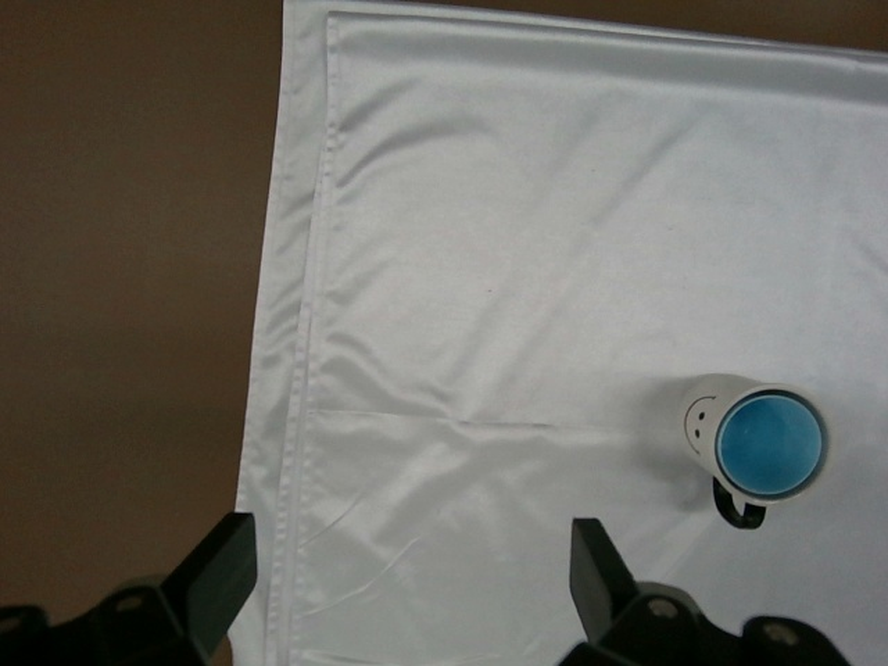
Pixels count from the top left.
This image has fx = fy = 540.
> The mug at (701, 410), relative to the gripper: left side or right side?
The mug at (701, 410)? right.
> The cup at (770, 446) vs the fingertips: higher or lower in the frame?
In the frame, the cup at (770, 446) appears higher than the fingertips.
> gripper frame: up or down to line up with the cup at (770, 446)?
Go down.
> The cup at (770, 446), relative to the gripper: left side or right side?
The cup at (770, 446)? right.
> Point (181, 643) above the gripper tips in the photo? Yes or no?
No.
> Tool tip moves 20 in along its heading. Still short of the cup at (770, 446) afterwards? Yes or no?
no
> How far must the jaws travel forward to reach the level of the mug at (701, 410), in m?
Roughly 0.276 m ahead of the tips.
